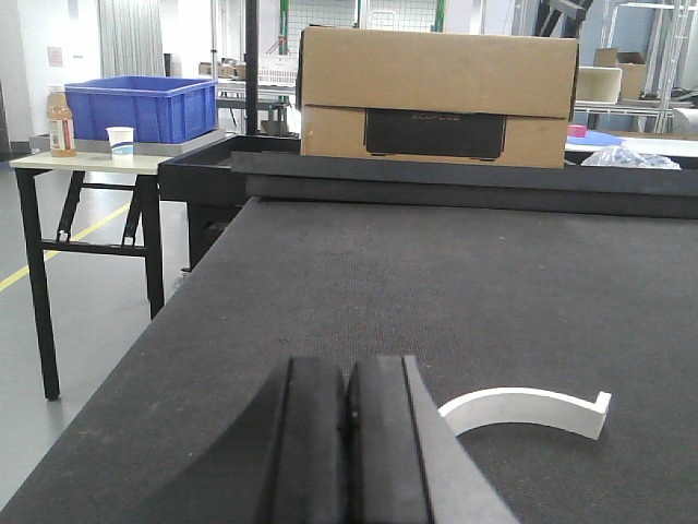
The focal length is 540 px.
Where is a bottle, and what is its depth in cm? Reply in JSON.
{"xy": [61, 121], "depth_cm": 141.0}
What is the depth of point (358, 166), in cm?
92.1
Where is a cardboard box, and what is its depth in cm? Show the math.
Position in the image: (436, 98)
Opposite edges: (298, 90), (573, 104)
Size in the image = sqrt((573 - 298)^2 + (104 - 90)^2) = 275 px
Real size: about 46.9 cm
Depth = focal length * real size / size in the image = 540 * 46.9 / 275 = 92.1 cm
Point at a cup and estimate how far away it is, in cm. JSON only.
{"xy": [121, 141], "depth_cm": 142.1}
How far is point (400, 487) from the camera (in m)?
0.075
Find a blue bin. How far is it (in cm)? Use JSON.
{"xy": [143, 107], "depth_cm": 149.2}
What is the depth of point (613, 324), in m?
0.531
